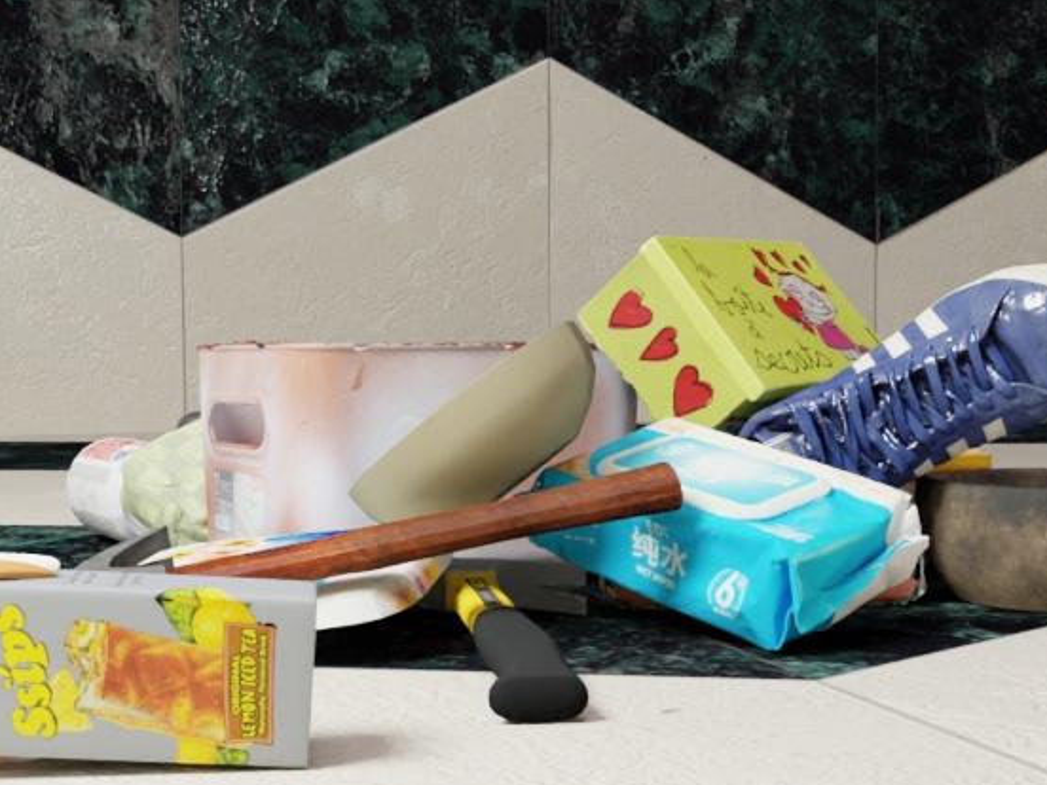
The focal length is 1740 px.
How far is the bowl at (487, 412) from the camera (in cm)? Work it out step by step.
Opposite edges: (371, 520), (591, 348)
Real span across the line of sight ≈ 14.9 cm
Span in the image = √((591 - 371)² + (520 - 348)²) = 279 px
Distance = focal length × real span / span in the image = 1740 × 14.9 / 279 = 92.9 cm
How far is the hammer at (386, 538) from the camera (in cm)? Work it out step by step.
Opposite edges: (90, 569), (682, 488)
Real span across the line of sight ≈ 28.5 cm
Span in the image = √((682 - 90)² + (569 - 488)²) = 598 px
Distance = focal length × real span / span in the image = 1740 × 28.5 / 598 = 82.9 cm
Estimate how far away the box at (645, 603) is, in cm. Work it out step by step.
Opposite edges: (601, 597), (921, 589)
Real span across the line of sight ≈ 18.4 cm
Span in the image = √((921 - 601)² + (597 - 589)²) = 320 px
Distance = focal length × real span / span in the image = 1740 × 18.4 / 320 = 100.0 cm
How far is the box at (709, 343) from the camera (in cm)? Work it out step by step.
Opposite edges: (639, 403), (820, 265)
Real span across the line of sight ≈ 14.6 cm
Span in the image = √((820 - 639)² + (403 - 265)²) = 228 px
Distance = focal length × real span / span in the image = 1740 × 14.6 / 228 = 111.4 cm
